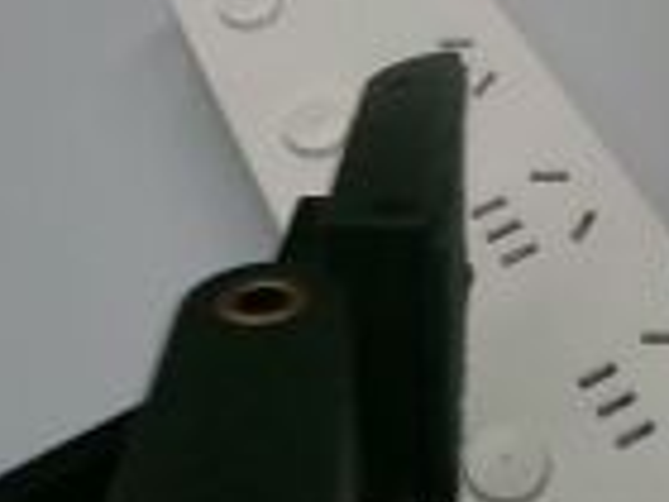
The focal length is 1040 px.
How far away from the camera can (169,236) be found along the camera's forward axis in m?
0.255

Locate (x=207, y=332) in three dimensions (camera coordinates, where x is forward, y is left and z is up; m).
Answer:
(0.077, 0.009, -0.006)

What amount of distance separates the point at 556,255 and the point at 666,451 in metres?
0.043

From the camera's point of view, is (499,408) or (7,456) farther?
(7,456)

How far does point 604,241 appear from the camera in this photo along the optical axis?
0.197m

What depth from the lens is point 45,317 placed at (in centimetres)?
25.0

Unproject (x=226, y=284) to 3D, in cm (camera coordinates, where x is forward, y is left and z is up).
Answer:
(8.3, 0.8, -0.2)

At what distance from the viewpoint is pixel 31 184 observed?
27.2 cm

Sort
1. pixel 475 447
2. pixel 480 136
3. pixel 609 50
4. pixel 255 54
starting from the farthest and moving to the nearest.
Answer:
pixel 609 50 > pixel 255 54 > pixel 480 136 > pixel 475 447

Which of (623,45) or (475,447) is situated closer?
(475,447)

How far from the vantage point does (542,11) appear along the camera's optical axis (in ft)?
0.894

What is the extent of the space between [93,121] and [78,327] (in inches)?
2.38

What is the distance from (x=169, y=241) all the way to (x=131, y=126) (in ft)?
0.127

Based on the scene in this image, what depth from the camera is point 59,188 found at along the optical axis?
269 millimetres

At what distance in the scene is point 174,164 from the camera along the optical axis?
0.267 m

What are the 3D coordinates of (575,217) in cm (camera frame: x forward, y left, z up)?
(20.1, -4.8, 0.7)

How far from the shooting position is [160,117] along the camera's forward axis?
27.6 cm

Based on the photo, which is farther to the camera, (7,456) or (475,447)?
(7,456)

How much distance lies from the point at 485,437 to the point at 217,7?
12.3 centimetres

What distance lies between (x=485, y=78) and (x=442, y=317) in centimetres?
14.7

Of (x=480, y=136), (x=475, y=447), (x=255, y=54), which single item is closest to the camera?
(x=475, y=447)

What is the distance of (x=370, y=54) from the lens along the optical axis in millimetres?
232
